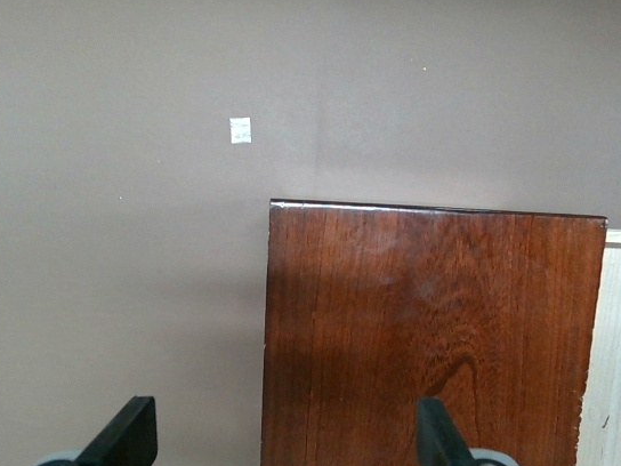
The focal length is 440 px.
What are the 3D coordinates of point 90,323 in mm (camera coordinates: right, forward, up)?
(-276, 553, -114)

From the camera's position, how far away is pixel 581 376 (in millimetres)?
341

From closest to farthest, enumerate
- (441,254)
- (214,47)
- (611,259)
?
(441,254) → (611,259) → (214,47)

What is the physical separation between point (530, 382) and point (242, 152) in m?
0.385

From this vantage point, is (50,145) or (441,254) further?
(50,145)

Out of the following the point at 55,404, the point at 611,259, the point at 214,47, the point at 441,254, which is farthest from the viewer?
the point at 55,404

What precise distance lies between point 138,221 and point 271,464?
33.1 centimetres

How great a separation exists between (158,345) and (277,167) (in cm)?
26.9

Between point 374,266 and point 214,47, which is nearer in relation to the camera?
point 374,266

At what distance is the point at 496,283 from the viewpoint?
13.19 inches

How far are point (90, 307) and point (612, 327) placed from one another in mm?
589

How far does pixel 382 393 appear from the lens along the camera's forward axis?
344mm

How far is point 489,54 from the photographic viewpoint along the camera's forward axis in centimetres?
52.4

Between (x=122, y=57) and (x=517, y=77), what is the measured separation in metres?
0.468

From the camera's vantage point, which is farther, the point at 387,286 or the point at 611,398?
the point at 611,398

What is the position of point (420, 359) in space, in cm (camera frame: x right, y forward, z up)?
(8.6, 34.1, -9.8)

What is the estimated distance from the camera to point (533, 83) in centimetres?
52.7

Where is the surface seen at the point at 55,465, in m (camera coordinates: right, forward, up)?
(-0.065, 0.110, -0.059)

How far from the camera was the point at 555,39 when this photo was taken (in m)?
0.522

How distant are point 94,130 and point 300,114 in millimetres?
248

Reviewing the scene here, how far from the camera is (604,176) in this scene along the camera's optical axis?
53.6 centimetres

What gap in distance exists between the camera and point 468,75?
0.527 metres

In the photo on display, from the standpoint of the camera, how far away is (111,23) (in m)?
0.522
